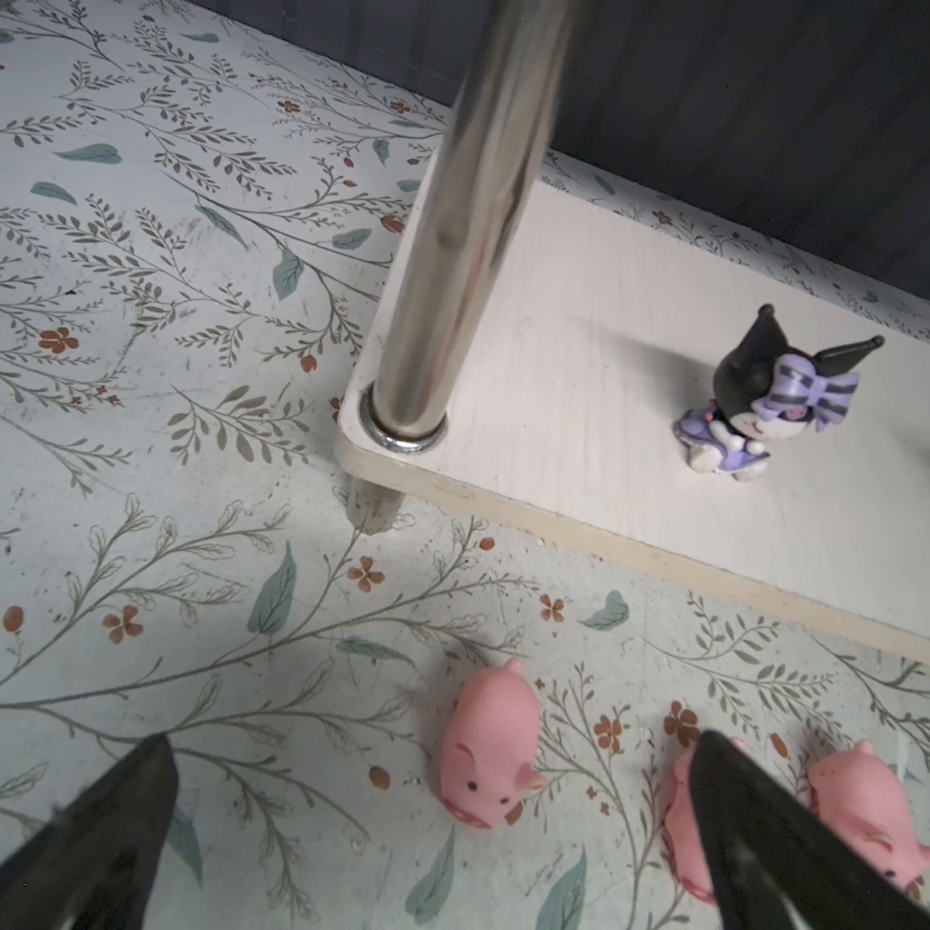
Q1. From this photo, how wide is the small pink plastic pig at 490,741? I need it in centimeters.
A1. 3.3 centimeters.

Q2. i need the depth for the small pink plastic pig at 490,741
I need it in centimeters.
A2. 17.0 centimeters.

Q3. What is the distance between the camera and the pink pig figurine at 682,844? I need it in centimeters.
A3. 18.4 centimeters.

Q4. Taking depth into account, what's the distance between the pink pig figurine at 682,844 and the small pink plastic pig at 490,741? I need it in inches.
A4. 3.2 inches.

